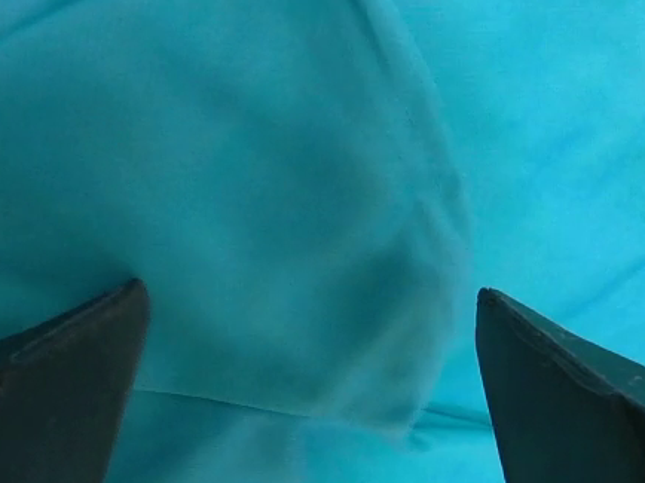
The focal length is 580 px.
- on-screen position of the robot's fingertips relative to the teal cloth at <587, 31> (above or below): below
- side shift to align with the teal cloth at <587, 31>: 9.4 cm right
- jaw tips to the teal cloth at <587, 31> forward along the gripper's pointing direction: 10.1 cm
